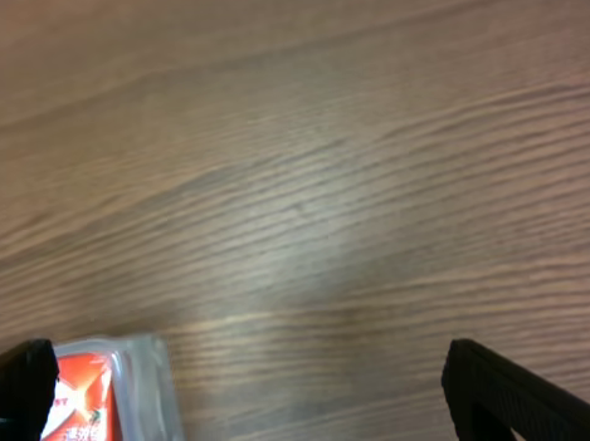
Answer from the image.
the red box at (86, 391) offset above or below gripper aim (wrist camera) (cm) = 14 down
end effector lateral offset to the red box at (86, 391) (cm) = 10 to the left
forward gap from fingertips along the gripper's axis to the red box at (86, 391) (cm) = 12
